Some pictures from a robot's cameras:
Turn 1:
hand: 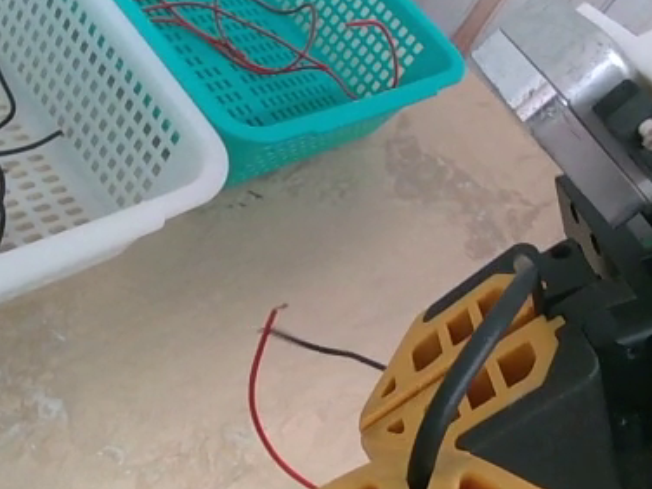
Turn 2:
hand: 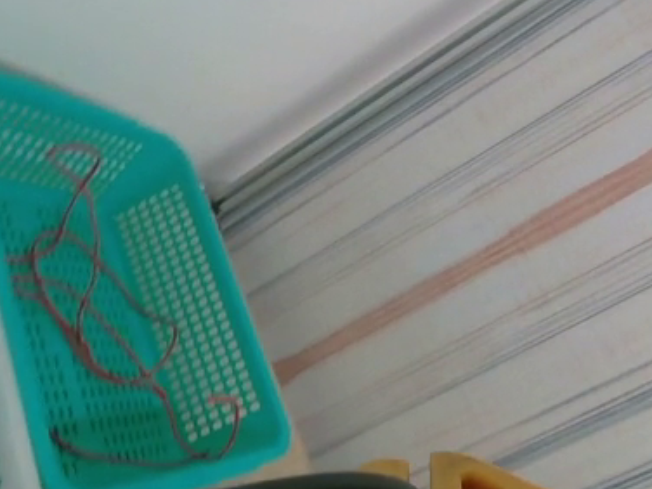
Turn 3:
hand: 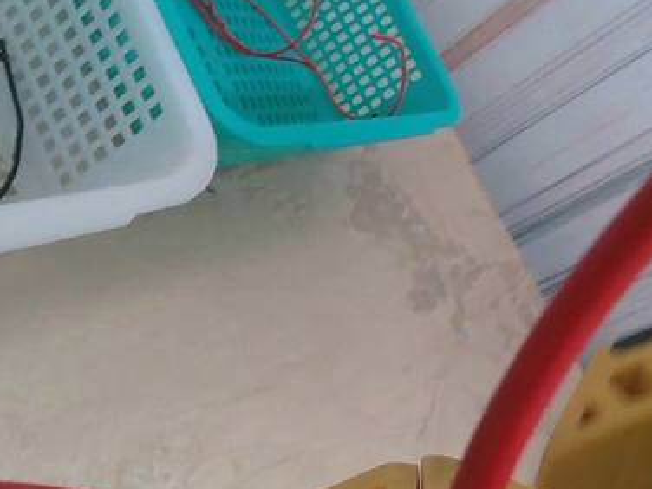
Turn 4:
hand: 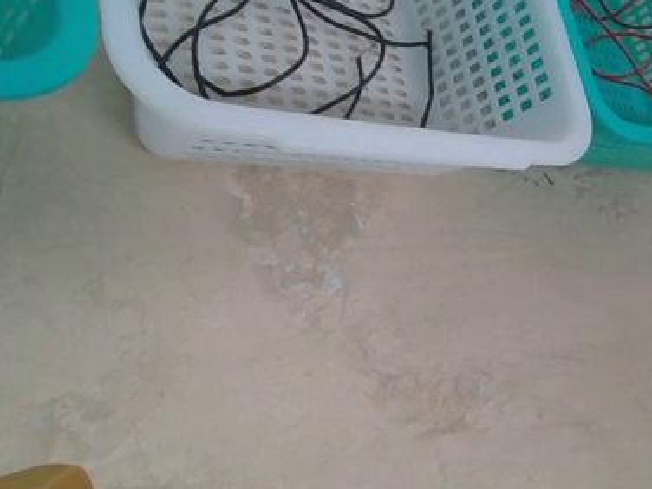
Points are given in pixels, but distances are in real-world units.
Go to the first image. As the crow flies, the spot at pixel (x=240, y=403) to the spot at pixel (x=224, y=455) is 3 centimetres.
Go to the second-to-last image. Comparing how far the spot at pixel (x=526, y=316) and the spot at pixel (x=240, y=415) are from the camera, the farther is the spot at pixel (x=526, y=316).
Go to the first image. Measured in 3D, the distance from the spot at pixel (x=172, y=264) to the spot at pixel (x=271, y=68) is 23 centimetres.
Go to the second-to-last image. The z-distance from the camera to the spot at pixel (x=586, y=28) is 70 centimetres.
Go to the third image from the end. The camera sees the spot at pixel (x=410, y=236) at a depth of 87 centimetres.
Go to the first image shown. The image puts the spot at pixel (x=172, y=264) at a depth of 47 centimetres.
